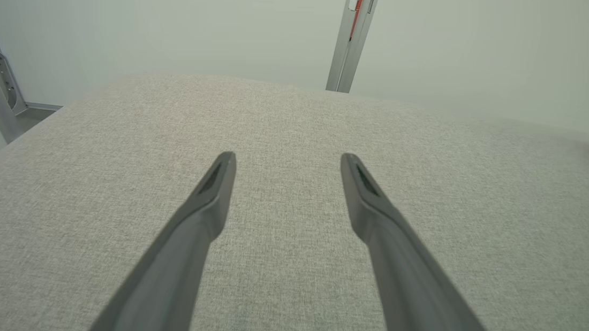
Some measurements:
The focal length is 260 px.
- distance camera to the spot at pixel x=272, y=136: 30 cm
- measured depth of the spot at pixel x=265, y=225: 21 cm
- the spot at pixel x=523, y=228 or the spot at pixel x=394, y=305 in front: the spot at pixel x=394, y=305
